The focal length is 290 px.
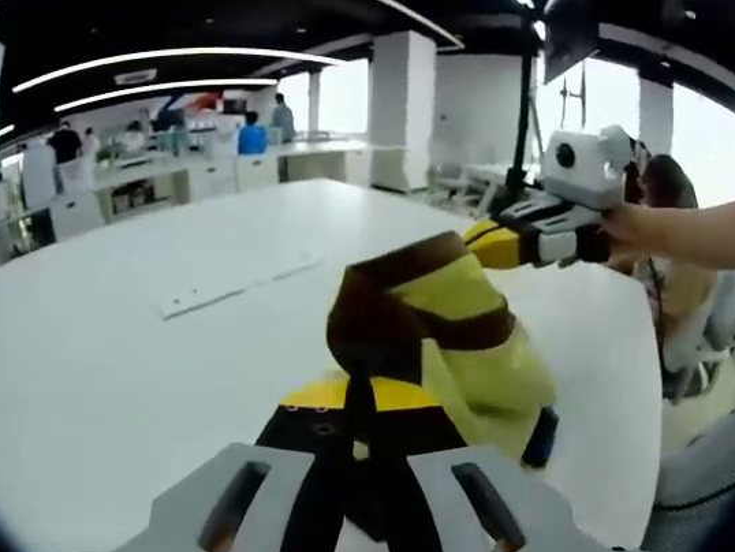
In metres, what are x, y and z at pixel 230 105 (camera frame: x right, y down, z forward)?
(-2.494, -3.063, 4.183)

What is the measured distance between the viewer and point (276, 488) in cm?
4.8

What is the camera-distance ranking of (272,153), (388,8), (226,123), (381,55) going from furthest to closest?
1. (381,55)
2. (388,8)
3. (272,153)
4. (226,123)

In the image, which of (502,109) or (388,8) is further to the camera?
(502,109)

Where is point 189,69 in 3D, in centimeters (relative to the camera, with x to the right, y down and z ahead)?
(-340.2, -389.8, 368.3)

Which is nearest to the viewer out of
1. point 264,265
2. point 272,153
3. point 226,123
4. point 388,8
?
point 264,265

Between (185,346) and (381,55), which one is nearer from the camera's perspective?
(185,346)

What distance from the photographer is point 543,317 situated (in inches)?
14.39

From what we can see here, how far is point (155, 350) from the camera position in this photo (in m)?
0.27

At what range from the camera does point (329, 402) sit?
0.307ft

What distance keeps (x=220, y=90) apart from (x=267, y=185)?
4.46m

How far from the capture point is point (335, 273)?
1.509ft

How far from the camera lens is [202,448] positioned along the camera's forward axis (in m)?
0.18

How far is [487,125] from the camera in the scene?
361.2 cm

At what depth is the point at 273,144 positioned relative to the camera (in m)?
2.96

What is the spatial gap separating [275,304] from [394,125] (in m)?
4.00

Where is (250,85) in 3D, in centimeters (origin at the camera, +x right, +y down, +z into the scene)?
(-250.5, -407.3, 489.0)

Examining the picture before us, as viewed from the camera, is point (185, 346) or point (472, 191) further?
point (472, 191)

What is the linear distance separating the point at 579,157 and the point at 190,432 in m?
0.41

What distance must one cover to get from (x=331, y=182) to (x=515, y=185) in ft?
2.21

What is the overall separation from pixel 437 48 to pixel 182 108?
482.1 centimetres

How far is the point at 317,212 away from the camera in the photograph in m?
0.73

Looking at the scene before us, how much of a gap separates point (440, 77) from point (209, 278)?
15.925ft
